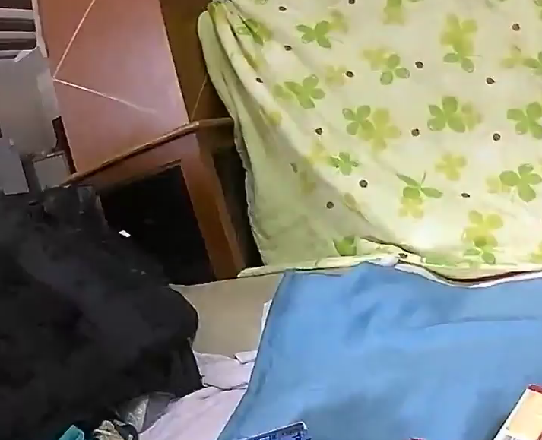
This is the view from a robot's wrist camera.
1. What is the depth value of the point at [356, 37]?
44 inches
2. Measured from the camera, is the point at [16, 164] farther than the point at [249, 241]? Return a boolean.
true
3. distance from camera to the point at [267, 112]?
45 inches
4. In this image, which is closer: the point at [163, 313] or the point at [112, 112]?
the point at [163, 313]
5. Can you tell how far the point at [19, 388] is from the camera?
21 inches
